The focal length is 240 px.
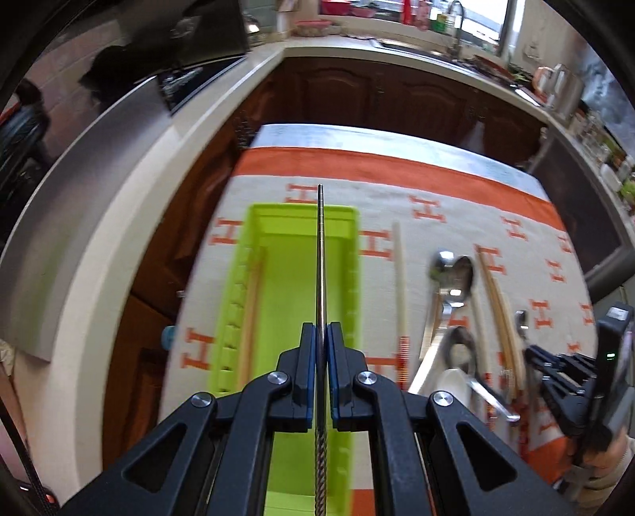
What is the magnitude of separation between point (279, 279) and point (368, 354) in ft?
0.395

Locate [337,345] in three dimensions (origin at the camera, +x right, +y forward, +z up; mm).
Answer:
(9, 100, -33)

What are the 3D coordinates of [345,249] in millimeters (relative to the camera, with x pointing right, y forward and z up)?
(34, 275, 21)

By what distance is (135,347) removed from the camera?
0.217 m

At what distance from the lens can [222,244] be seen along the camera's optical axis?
11.10 inches

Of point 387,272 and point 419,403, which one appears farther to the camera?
point 387,272

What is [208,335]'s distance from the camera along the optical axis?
0.751ft

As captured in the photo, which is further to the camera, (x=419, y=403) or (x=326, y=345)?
(x=326, y=345)

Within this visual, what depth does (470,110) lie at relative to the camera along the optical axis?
63.5 centimetres

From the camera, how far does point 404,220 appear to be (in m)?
0.301

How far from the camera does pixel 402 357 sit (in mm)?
220

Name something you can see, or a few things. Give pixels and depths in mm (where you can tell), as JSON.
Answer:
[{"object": "green utensil tray", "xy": [294, 278], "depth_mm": 259}, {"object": "metal chopstick", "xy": [320, 253]}]

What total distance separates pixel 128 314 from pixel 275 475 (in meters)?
0.224

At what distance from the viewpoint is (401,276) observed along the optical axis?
264 millimetres

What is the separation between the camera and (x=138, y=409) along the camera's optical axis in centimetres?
20.9

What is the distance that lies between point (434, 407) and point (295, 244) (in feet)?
0.779

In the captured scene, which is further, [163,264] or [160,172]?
[163,264]

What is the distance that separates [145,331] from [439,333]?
13.39 inches
